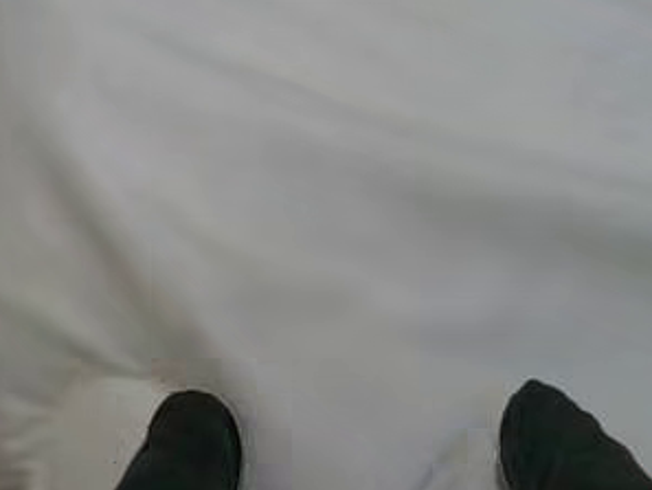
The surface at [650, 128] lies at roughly 15 cm from the camera.
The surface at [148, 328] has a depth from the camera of 12 cm.
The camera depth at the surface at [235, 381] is 11 cm.
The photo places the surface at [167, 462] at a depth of 8 cm.
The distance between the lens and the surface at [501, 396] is 12 cm.
